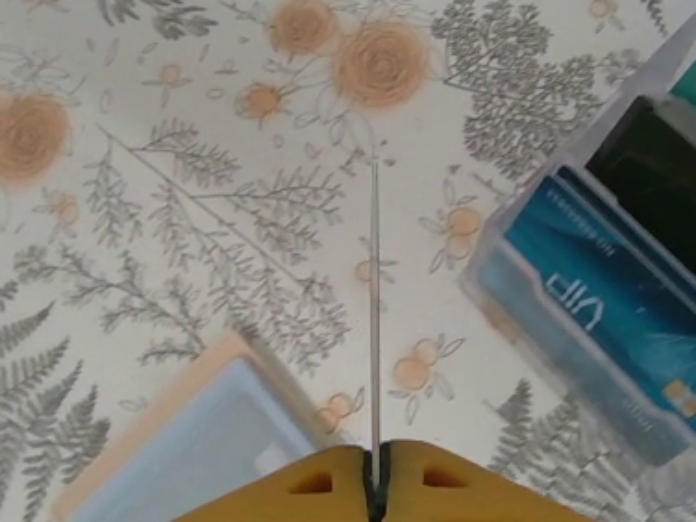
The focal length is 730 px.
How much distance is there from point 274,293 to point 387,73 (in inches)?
4.06

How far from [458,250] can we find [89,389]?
164mm

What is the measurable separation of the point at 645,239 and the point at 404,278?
0.324 ft

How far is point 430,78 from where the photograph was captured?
297mm

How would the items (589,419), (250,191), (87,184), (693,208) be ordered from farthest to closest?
(87,184) > (250,191) > (589,419) > (693,208)

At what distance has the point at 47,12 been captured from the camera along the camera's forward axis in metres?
0.36

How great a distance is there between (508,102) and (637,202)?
0.08 meters

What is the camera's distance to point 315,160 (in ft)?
1.00

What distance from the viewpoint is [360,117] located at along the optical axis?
0.992ft

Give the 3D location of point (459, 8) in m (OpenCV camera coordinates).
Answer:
(0.047, -0.106, 0.300)

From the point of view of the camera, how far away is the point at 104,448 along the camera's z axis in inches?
11.97

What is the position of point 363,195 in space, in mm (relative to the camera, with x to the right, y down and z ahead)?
(7, -27, 295)

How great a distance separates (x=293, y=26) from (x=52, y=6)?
0.13 m

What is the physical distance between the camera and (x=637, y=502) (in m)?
0.25

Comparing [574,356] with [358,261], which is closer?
[574,356]

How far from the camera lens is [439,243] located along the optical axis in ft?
0.93

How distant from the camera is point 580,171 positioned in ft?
0.72

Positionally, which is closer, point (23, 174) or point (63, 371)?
point (63, 371)

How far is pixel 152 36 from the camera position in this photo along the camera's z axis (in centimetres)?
33.9

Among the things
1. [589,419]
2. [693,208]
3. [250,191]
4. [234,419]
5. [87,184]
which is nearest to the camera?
[693,208]

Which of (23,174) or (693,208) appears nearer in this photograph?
(693,208)

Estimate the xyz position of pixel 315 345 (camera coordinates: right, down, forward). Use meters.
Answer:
(-0.012, 0.033, 0.289)

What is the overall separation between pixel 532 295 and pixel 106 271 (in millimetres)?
185
